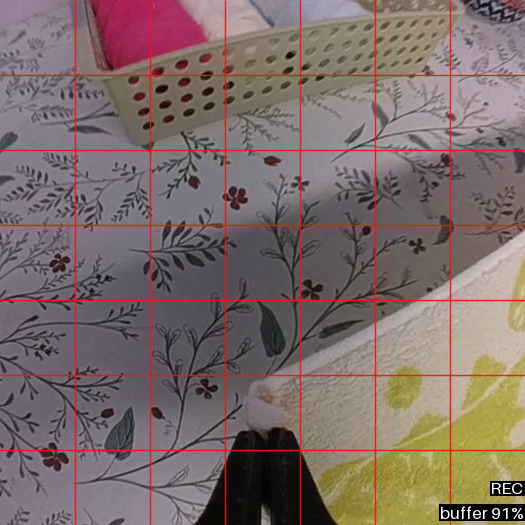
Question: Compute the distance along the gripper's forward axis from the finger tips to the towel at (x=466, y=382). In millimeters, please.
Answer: Approximately 41 millimeters.

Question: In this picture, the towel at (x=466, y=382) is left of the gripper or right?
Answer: That's right.

